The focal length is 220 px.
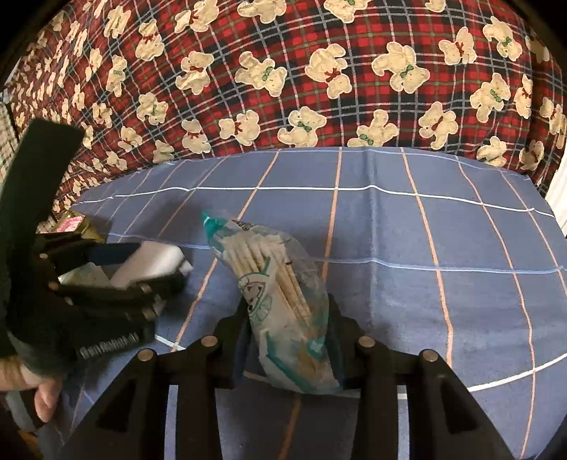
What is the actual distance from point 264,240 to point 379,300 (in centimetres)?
8.4

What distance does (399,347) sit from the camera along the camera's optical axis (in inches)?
4.16

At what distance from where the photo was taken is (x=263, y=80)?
23.5 cm

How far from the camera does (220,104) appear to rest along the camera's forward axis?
0.269 metres

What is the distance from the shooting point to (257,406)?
98 mm

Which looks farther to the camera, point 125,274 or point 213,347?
point 125,274

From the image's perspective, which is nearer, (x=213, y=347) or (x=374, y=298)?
(x=213, y=347)

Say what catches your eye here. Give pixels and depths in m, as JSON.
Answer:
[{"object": "white foam block", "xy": [149, 265], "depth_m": 0.147}, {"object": "blue checked cloth", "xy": [443, 230], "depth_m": 0.157}]

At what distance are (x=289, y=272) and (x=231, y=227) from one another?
37 millimetres

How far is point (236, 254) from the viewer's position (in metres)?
0.107

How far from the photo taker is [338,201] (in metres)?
0.204

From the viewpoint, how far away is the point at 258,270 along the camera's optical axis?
0.102 metres

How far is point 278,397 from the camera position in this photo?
0.101 m

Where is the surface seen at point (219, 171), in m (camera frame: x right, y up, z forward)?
(-0.096, 0.104, 0.292)

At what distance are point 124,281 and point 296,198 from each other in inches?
7.04

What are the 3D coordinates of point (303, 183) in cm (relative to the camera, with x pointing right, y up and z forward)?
(1.9, 6.8, 23.6)

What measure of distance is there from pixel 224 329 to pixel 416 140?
32.5 centimetres

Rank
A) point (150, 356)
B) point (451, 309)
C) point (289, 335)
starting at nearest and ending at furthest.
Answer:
point (150, 356), point (289, 335), point (451, 309)
